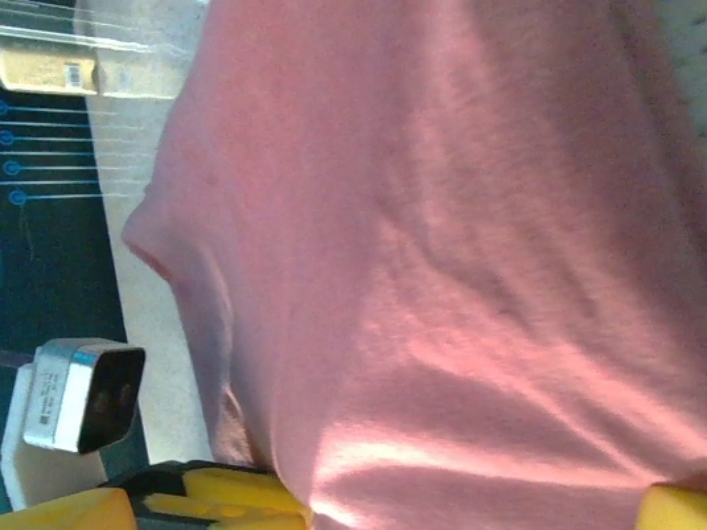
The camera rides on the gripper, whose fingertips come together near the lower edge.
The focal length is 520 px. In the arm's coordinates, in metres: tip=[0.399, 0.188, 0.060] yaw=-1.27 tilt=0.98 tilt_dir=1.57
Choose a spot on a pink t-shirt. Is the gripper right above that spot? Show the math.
Pink t-shirt: at (430, 221)
Where the gripper would land: (536, 451)
Error right in the image ≈ -0.034 m
Error up in the image ≈ 0.050 m
Image right, in the arm's axes = (cos(yaw), sin(yaw)) = (cos(-1.27), sin(-1.27)) = (0.296, -0.955)
Image up, in the arm's axes = (-sin(yaw), cos(yaw)) = (0.955, 0.296)
Move = error right × image right + error up × image up = -0.034 × (0.296, -0.955) + 0.050 × (0.955, 0.296) = (0.038, 0.047) m
New position = tip + move = (0.399, 0.188) + (0.038, 0.047) = (0.437, 0.235) m
Length of the move = √(0.038² + 0.047²) = 0.060 m
Lined up (within 0.02 m)? 0.060 ≥ 0.02, so no
